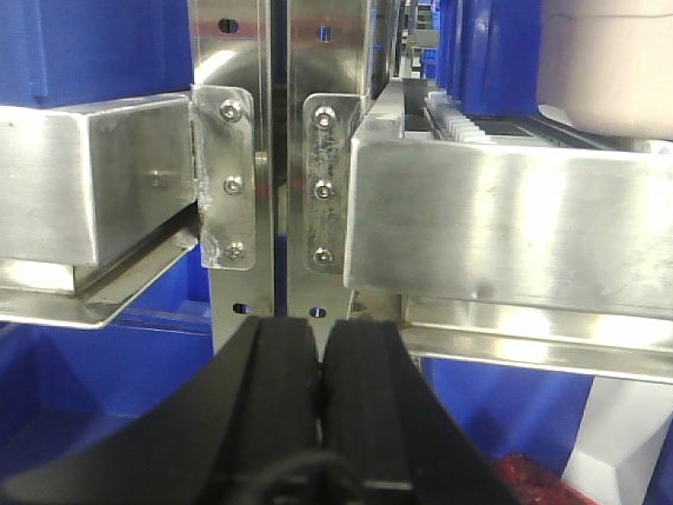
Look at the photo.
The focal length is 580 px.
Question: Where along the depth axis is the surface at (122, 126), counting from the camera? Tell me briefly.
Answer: About 27 centimetres.

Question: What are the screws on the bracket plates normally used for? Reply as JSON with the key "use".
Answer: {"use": "fastening parts together"}

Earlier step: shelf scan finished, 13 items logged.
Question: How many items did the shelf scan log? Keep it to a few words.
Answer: 13 items

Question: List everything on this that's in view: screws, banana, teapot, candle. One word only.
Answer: screws

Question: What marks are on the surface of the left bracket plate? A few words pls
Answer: scratches and scuffs

